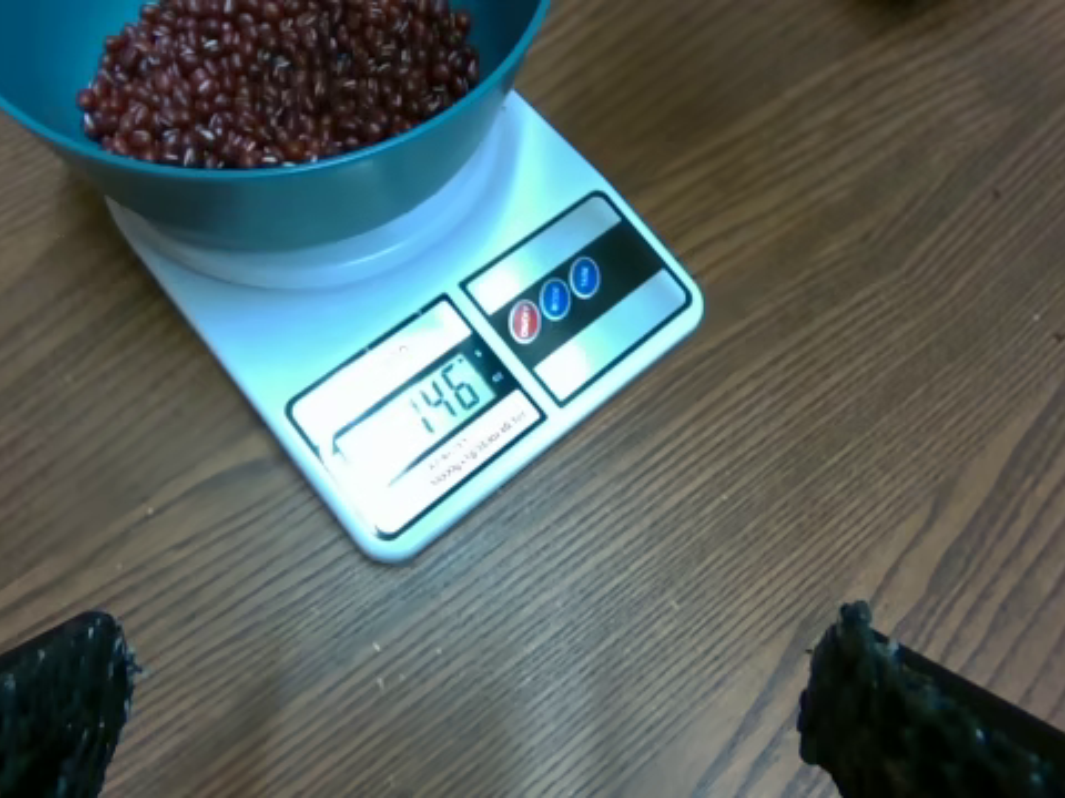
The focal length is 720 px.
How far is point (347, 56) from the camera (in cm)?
24.5
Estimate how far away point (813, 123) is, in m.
0.316
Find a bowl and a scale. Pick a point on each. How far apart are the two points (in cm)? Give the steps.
Bowl: pixel (23, 43), depth ≈ 20.7 cm
Scale: pixel (427, 342), depth ≈ 24.3 cm
Offset across the image ≈ 14.2 cm
Depth offset = 24.3 - 20.7 = 3.6 cm
Straight-line distance = √(offset across the image² + depth offset²) = √(14.2² + 3.6²) = 14.6 cm
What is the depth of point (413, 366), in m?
0.240
